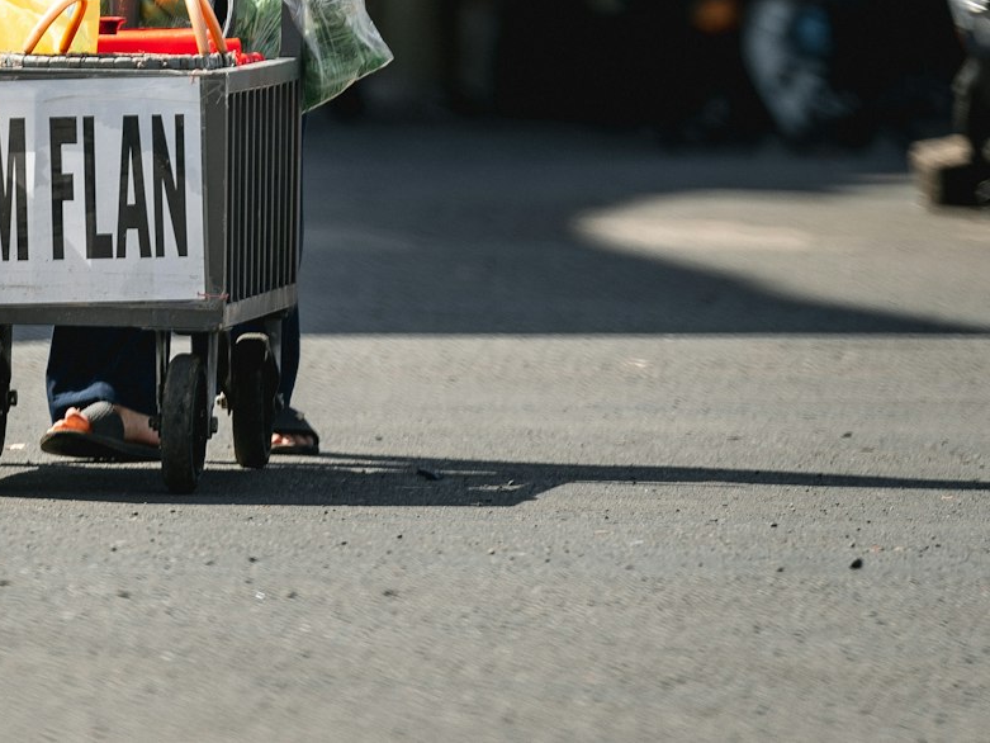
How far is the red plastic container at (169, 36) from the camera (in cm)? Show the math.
Opposite edges: (97, 41), (240, 41)
Actual span ≈ 24.9 cm
Span in the image = 240 - 97 = 143 px
Focal length ≈ 6280 px
Depth = focal length × actual span / span in the image = 6280 × 24.9 / 143 = 1093.5 cm
